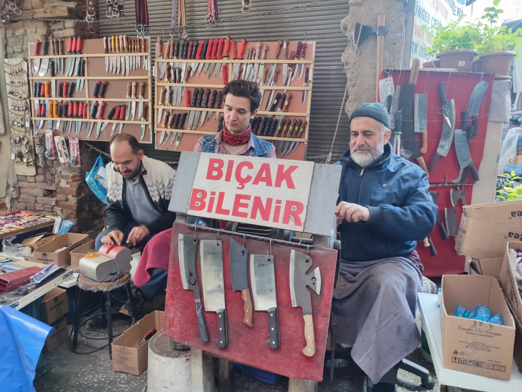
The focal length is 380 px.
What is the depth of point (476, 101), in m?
2.146
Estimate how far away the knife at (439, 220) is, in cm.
227.1
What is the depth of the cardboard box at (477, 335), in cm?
118.9
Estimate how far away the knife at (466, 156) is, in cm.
221.7
